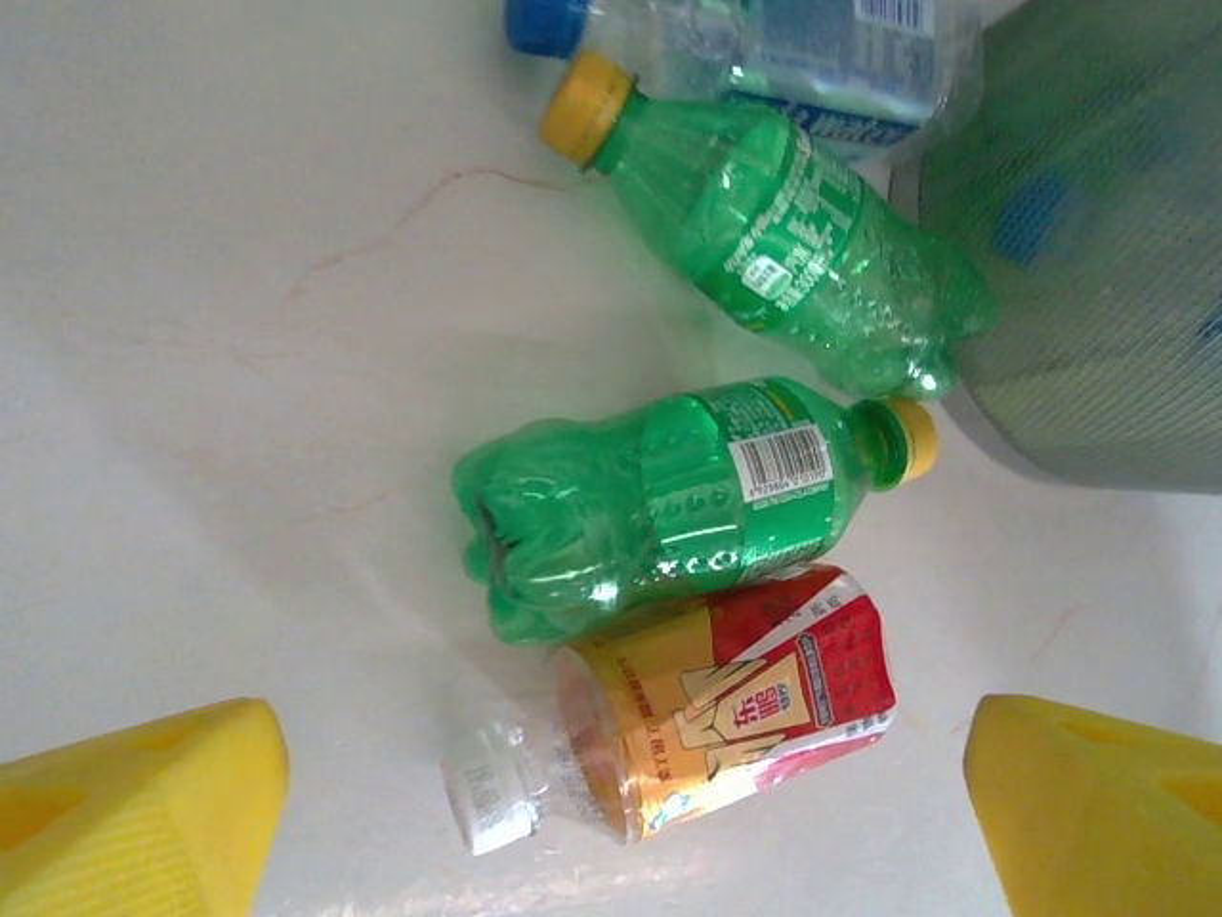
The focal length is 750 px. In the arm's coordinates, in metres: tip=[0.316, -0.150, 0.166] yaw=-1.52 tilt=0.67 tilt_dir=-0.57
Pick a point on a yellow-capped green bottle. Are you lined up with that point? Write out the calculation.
Yellow-capped green bottle: pixel (802, 251)
Spot straight below the gripper: (419, 611)
Error right in the picture: about 0.099 m
Error up in the picture: about 0.105 m
Picture right, in the arm's axes = (cos(yaw), sin(yaw)) = (cos(-1.52), sin(-1.52)) = (0.051, -0.999)
Picture up, in the arm's axes = (-sin(yaw), cos(yaw)) = (0.999, 0.051)
Move = error right * picture right + error up * picture up = 0.099 * (0.051, -0.999) + 0.105 * (0.999, 0.051) = (0.110, -0.094) m
Goal = tip + move = (0.316, -0.150) + (0.110, -0.094) = (0.426, -0.244) m
Distance to move = sqrt(0.110^2 + (-0.094)^2) = 0.145 m
Lined up (within 0.02 m)? 0.145 >= 0.02, so no
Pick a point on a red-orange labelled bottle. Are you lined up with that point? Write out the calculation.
Red-orange labelled bottle: pixel (736, 698)
Spot straight below the gripper: (419, 611)
Error right in the picture: about 0.076 m
Error up in the picture: about -0.022 m
Picture right, in the arm's axes = (cos(yaw), sin(yaw)) = (cos(-1.52), sin(-1.52)) = (0.051, -0.999)
Picture up, in the arm's axes = (-sin(yaw), cos(yaw)) = (0.999, 0.051)
Move = error right * picture right + error up * picture up = 0.076 * (0.051, -0.999) + (-0.022) * (0.999, 0.051) = (-0.018, -0.077) m
Goal = tip + move = (0.316, -0.150) + (-0.018, -0.077) = (0.298, -0.227) m
Distance to move = sqrt((-0.018)^2 + (-0.077)^2) = 0.079 m
Lined up (within 0.02 m)? 0.079 >= 0.02, so no
